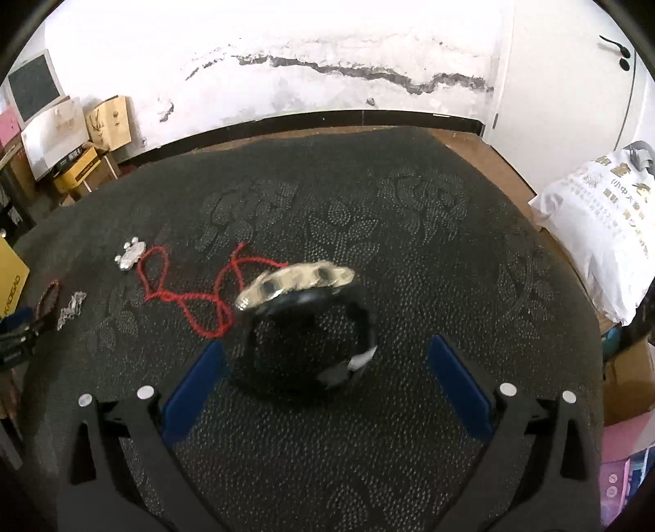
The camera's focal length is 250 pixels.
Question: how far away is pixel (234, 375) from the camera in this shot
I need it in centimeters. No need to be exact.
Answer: 12

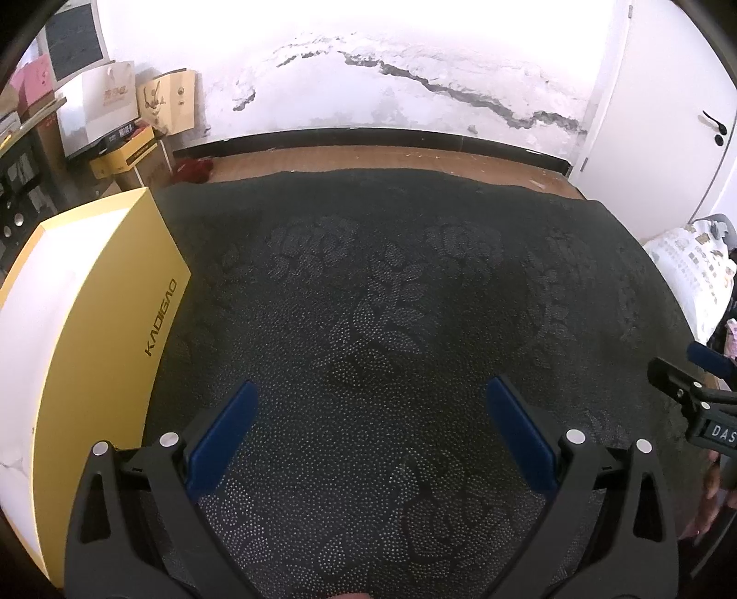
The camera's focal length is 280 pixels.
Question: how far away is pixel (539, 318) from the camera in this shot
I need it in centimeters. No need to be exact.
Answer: 24

